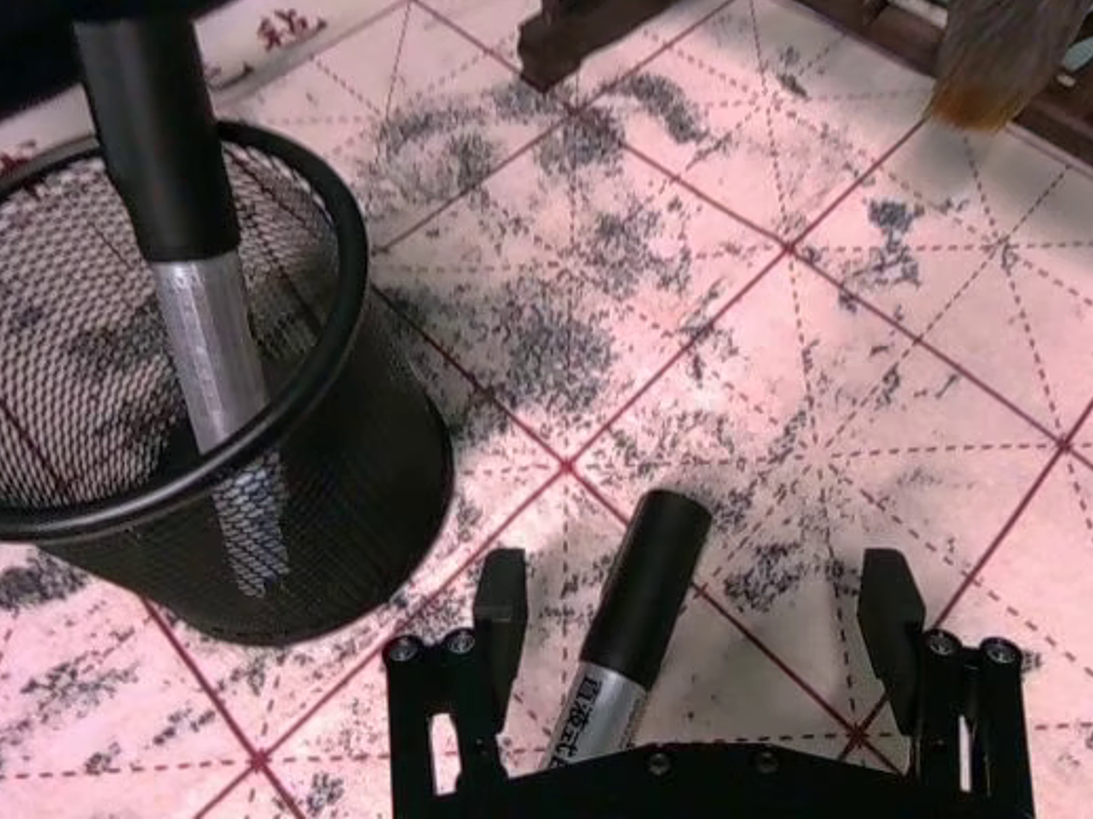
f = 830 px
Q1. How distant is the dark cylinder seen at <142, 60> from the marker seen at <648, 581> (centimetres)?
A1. Measured in 3D, the distance from the marker seen at <648, 581> to the dark cylinder seen at <142, 60> is 15.0 centimeters.

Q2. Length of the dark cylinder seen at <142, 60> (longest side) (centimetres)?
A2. The maximum extent of the dark cylinder seen at <142, 60> is roughly 4.4 centimeters.

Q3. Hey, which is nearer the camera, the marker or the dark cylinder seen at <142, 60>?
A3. Of the dark cylinder seen at <142, 60> and the marker, the one nearer the lens is the dark cylinder.

